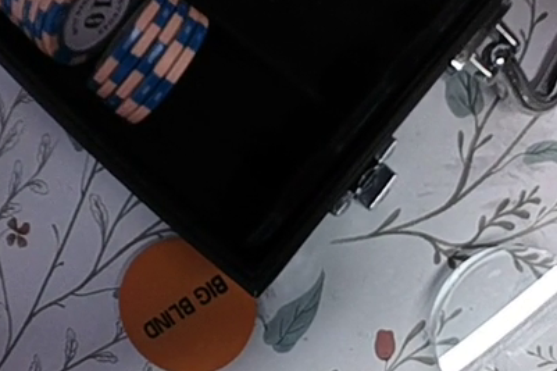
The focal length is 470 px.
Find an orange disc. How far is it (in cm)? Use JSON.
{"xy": [186, 317], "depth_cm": 15.3}
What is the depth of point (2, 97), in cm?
15.0
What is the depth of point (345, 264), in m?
0.159
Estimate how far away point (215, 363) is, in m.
0.155
